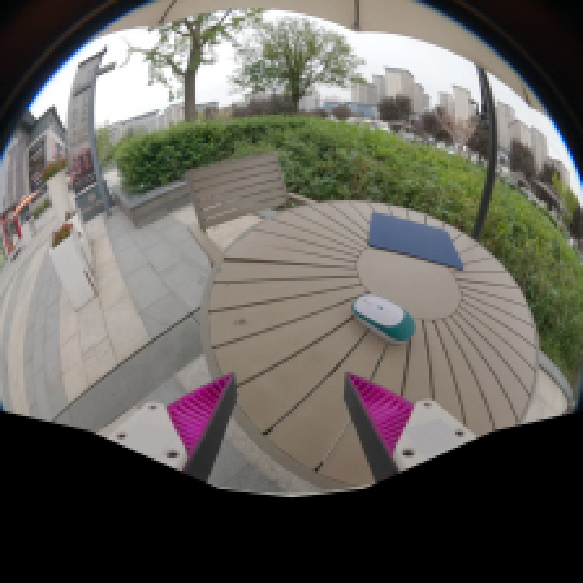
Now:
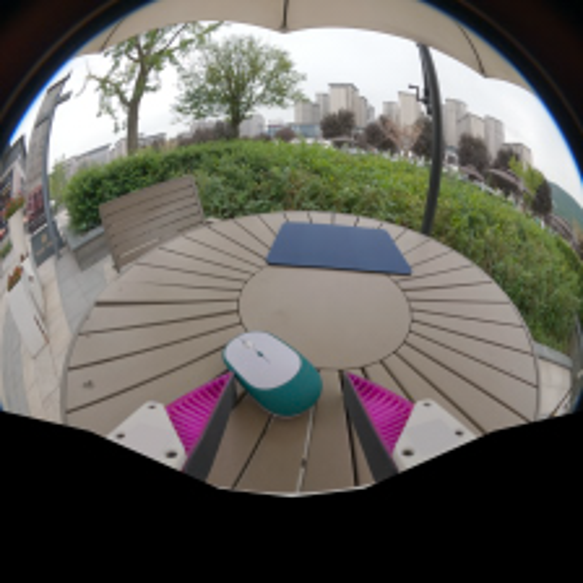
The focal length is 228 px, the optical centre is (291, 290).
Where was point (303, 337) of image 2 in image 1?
[399, 298]
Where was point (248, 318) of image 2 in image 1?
[366, 282]
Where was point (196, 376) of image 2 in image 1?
[337, 315]
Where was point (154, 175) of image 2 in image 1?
[217, 143]
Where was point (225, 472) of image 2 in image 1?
[363, 372]
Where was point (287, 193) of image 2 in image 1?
[353, 176]
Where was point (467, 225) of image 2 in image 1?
[511, 233]
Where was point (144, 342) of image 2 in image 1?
[288, 291]
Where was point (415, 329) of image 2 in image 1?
[462, 305]
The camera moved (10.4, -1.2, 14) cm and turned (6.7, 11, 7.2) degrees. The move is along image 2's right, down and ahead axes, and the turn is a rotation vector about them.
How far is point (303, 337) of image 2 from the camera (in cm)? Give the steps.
In image 1: (399, 298)
Lens distortion: too large to triangulate
Estimated depth ≈ 24.9 cm
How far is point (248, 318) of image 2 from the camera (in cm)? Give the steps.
In image 1: (366, 282)
Lens distortion: small
Corrected for the turn = (366, 282) rotated by (-6.7, -11, -7.2) degrees = (320, 302)
Disparity in x = 320 - 248 = 72 px
Pixels from centre = 320 - 291 = 29 px
Depth = (focal length · move right - pixels from centre · move ahead) / disparity = (228 · 10.4 - 29 · 14) / 72 = (2371.2 - 406) / 72 = 1965.2 / 72 = 27.3 cm
